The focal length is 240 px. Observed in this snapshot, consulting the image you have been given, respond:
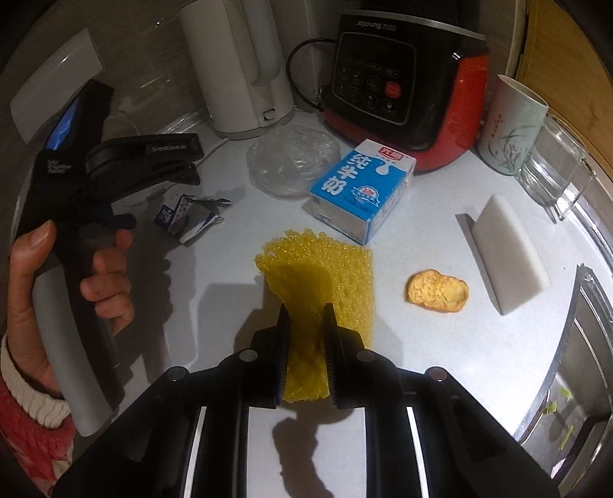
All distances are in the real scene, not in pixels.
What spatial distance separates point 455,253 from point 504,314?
83 mm

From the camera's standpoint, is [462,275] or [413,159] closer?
[462,275]

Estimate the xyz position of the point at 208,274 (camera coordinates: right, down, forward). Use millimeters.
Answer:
(-98, 23, 223)

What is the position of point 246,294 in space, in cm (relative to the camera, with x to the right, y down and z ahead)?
(-5.4, 3.8, 20.8)

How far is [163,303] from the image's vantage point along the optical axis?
0.695 ft

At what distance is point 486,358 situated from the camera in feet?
0.484

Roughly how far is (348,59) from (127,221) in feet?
1.023

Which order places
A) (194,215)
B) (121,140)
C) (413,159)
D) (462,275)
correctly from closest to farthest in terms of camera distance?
(121,140) < (462,275) < (413,159) < (194,215)

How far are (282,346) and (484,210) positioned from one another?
0.717 feet

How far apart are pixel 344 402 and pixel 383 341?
0.122m

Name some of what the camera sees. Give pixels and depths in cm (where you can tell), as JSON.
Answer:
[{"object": "crumpled clear plastic bag", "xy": [293, 161]}, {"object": "white worktop", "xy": [479, 345], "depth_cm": 15.5}, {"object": "white kettle", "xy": [234, 65], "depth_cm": 23.1}, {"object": "white block", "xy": [510, 253]}, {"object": "blue-and-white milk carton", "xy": [364, 192], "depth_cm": 19.8}, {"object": "paper cup", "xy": [510, 126]}]

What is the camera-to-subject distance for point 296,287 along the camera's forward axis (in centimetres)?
12.6

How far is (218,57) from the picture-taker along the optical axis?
21.8 centimetres

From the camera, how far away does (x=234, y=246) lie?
236mm

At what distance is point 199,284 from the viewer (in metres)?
0.219

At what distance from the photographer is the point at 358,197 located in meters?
0.195

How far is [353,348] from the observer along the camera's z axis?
0.268ft

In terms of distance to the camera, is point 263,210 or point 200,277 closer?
point 200,277
